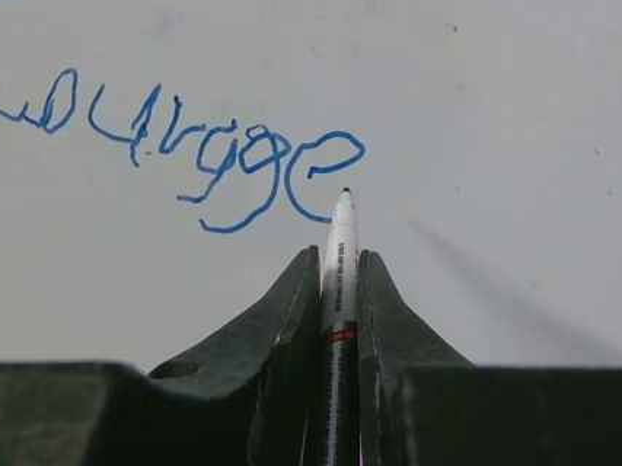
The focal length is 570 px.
the white marker at (338, 287) camera range	13 cm
est. distance the white marker at (338, 287) to pixel (452, 16)	13 cm
pixel (80, 172) range from camera	26 cm
pixel (42, 149) vs pixel (423, 101) nearer	pixel (423, 101)
distance pixel (42, 149) to pixel (80, 172)	2 cm
nearer item, pixel (159, 165) vs pixel (452, 16)	pixel (452, 16)
line length pixel (509, 275) to pixel (175, 125)	16 cm
pixel (159, 165) to pixel (423, 101) straight line	12 cm
